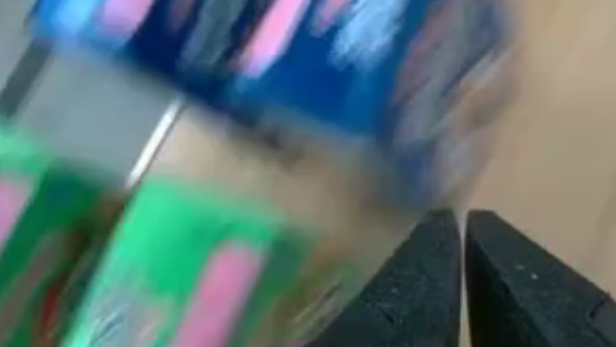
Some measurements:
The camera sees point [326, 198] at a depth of 29 cm.
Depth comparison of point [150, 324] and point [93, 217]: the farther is point [93, 217].
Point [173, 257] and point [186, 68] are 7 cm apart.
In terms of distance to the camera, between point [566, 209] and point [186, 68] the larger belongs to point [566, 209].
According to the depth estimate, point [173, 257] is 17 cm from the camera.
